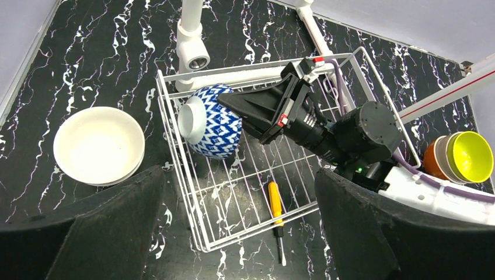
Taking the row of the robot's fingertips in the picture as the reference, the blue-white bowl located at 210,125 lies above it.
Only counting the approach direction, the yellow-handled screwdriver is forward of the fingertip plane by 13.1 centimetres.
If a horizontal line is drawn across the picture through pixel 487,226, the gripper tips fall above it.
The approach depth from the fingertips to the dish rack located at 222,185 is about 15.5 centimetres.
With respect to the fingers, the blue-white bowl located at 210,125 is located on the left.
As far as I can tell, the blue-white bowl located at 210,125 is 33.8 centimetres from the camera.
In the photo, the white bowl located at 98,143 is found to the left of the gripper.
